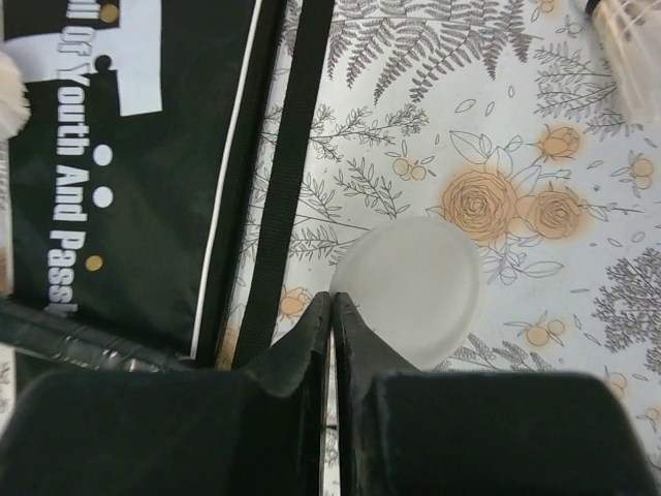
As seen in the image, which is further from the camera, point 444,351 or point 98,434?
point 444,351

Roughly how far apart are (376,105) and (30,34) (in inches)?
8.36

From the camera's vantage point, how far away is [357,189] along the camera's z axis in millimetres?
231

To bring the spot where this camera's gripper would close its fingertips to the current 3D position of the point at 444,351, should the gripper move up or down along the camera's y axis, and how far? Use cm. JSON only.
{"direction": "down", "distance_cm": 2.1}

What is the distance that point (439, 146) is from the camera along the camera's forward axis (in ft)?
0.746

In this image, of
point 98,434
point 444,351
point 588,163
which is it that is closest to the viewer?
point 98,434

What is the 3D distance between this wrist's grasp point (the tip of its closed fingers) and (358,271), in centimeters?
1.7

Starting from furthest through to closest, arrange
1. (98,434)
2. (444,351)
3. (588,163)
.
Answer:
1. (588,163)
2. (444,351)
3. (98,434)

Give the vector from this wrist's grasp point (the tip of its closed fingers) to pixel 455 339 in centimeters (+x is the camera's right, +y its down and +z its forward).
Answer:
(5.2, 1.6, 1.7)

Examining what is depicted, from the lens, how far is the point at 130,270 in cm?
23.0

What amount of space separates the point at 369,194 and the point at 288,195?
1.82 inches

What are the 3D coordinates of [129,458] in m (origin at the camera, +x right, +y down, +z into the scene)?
(-0.015, 0.015, 0.030)

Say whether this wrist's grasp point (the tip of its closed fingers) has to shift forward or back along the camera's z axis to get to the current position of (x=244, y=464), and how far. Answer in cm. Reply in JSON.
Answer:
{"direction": "back", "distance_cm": 11.6}

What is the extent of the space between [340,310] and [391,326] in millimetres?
42

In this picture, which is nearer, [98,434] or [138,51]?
[98,434]

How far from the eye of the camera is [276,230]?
233 millimetres

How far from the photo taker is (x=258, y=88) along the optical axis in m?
0.230

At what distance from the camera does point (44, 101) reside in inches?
9.34

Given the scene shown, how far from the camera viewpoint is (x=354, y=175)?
23.2cm

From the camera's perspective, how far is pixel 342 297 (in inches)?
5.40

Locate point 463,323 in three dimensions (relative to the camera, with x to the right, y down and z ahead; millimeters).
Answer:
(53, 29, 165)

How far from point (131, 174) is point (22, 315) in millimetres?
94

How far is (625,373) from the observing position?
213 mm

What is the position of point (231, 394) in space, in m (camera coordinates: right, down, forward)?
(-0.008, 0.012, 0.033)

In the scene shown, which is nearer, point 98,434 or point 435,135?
point 98,434

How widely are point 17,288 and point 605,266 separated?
333 millimetres

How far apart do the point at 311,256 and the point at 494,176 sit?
11.2cm
